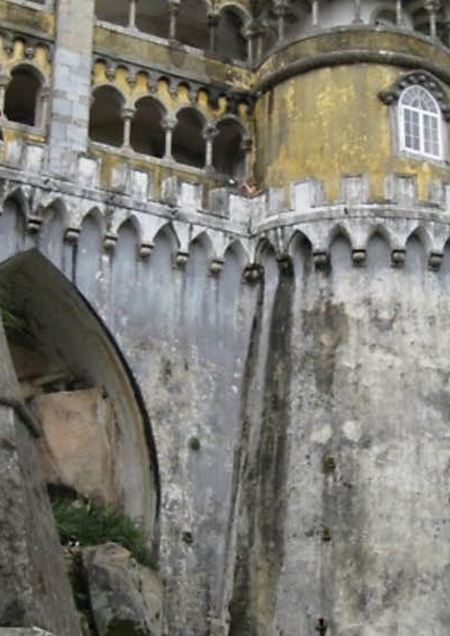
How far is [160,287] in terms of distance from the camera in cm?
2823

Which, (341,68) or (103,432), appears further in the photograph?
(341,68)

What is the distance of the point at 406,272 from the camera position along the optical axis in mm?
28674

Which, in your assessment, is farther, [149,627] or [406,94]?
[406,94]

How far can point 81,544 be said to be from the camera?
23690mm

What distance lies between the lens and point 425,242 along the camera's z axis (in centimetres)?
2887

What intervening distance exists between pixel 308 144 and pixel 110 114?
719cm

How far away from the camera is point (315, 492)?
2645cm

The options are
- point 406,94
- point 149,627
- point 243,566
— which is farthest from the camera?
point 406,94

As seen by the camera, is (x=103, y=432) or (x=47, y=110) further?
(x=47, y=110)

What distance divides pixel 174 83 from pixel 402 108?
23.1 feet

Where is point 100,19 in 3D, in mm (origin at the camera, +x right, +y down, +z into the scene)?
(-3452, -8281, 37206)

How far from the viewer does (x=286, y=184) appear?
30180 mm

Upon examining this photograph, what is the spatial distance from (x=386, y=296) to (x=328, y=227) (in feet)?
6.60

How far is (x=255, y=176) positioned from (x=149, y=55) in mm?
5304

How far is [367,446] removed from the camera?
87.3ft

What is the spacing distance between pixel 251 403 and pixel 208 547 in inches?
132

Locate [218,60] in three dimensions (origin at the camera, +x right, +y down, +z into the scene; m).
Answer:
(-0.17, -7.13, 37.07)

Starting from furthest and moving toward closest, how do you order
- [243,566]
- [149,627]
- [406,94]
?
[406,94]
[243,566]
[149,627]

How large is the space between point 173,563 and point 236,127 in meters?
14.3

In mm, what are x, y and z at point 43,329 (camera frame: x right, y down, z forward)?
(-3838, 255, 28226)

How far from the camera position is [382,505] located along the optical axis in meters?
25.9

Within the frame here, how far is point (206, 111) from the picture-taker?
36.1 meters
